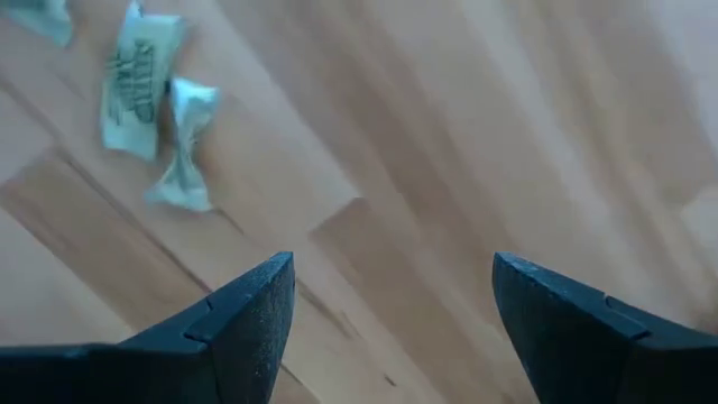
lateral move to align with the pale packet at pixel (x=150, y=38):
Left 10 centimetres.
the pale packet at pixel (x=150, y=38) along-axis offset from the jaw tips:
7 centimetres.
the pale packet at pixel (x=150, y=38) height off gripper centerline, wrist view:
Up 7 centimetres.
